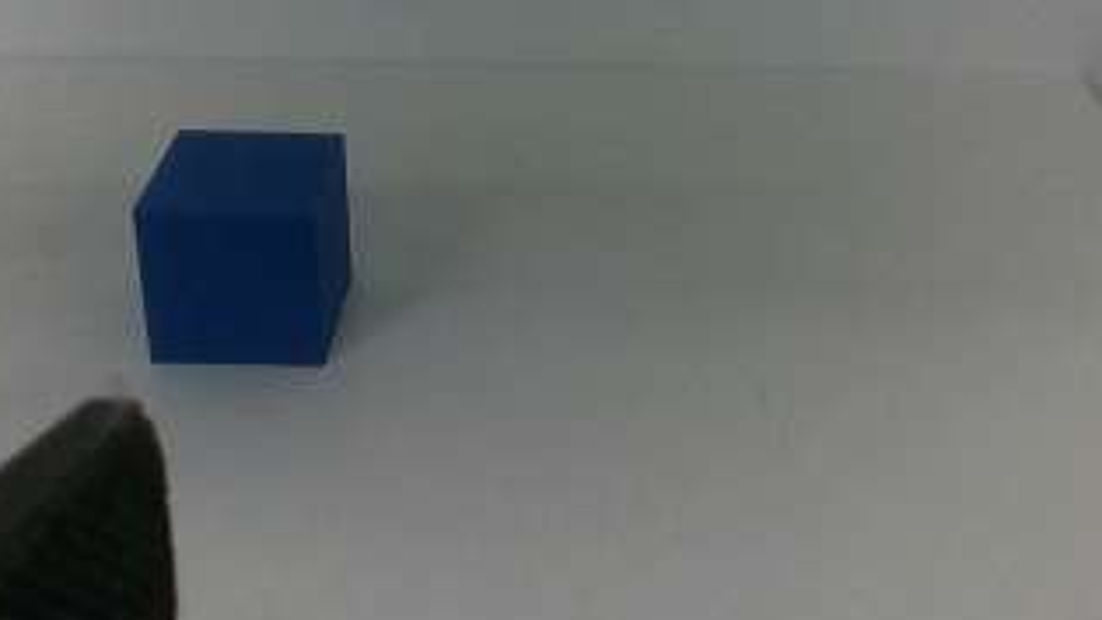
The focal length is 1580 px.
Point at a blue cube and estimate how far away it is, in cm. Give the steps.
Location: (239, 246)
Edges: (243, 131), (243, 362)
Span in pixels = 362 - 131 = 231 px
Real span ~ 6.9 cm
Distance from the camera = focal length * real span / span in pixels = 1580 * 6.9 / 231 = 47.2 cm
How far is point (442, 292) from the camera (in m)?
0.499
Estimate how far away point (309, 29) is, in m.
0.653
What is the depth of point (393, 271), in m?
0.510
